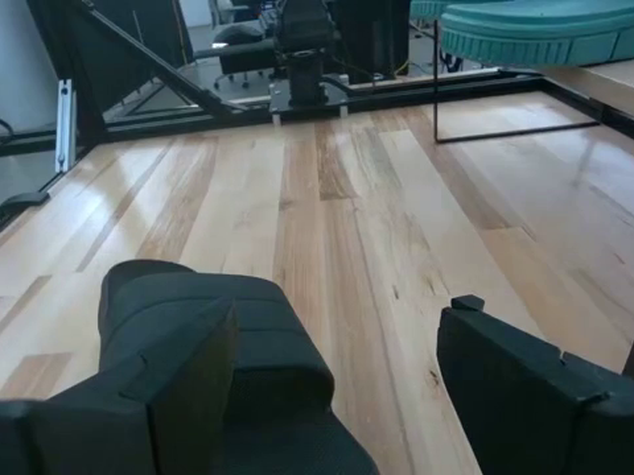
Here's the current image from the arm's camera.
depth to point 320,124: 26.2 inches
depth to point 328,267: 14.0 inches
point 61,50 range from camera: 24.3 inches
